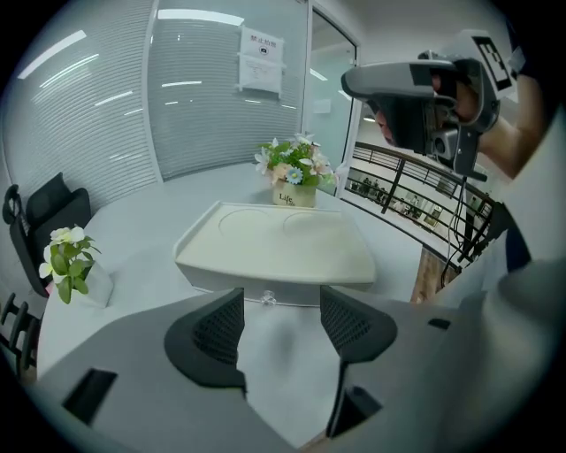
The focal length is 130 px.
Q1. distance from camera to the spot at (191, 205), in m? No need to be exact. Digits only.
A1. 0.37

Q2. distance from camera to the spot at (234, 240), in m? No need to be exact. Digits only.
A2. 0.17

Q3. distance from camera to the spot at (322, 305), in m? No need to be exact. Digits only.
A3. 0.09

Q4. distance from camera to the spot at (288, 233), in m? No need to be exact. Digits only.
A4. 0.19

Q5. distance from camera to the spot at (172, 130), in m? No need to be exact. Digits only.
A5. 0.50

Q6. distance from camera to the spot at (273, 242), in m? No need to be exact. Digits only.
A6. 0.17

